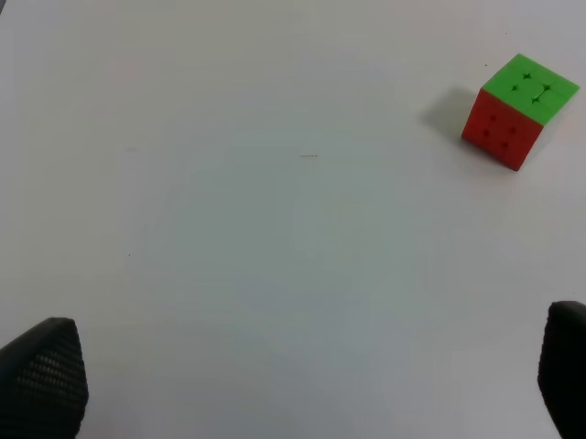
In this wrist-cam shot, is the cube on the left or the right side of the fingers?
Right.

how far do I still have to push forward to be even with the cube
Measure in millimeters.
Around 302 millimeters.

